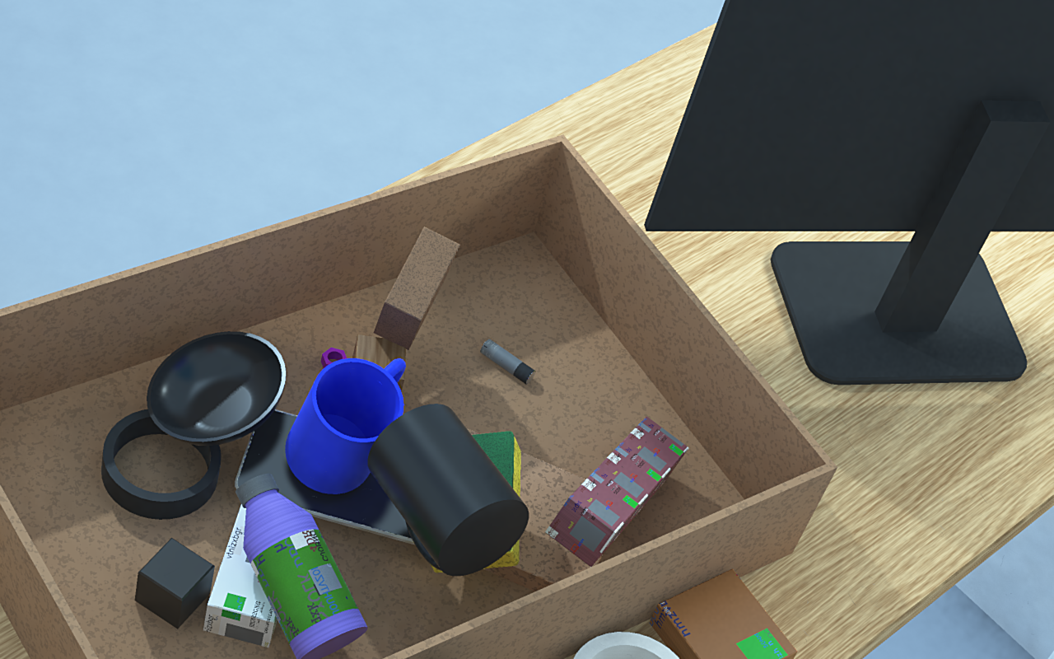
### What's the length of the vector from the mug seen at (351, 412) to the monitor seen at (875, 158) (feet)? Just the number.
1.6

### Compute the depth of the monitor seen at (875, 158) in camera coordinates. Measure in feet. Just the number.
5.8

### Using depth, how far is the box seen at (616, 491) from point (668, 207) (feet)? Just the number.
0.9

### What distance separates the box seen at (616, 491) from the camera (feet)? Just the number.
5.3

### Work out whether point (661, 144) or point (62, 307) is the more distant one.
point (661, 144)

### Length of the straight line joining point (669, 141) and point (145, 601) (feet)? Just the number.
2.5

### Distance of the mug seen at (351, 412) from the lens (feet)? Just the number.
5.4

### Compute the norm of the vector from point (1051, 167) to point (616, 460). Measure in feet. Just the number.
1.6

